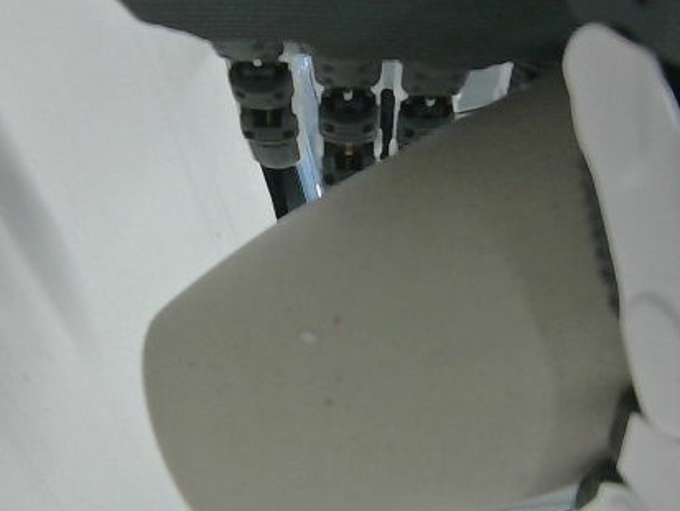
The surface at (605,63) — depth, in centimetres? 7.4 centimetres.
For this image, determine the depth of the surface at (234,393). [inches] 4.9 inches.
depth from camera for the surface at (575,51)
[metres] 0.078 metres.
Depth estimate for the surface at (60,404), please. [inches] 10.9 inches.
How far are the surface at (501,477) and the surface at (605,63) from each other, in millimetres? 60 millimetres.
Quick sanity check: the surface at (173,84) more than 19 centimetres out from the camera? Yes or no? Yes.
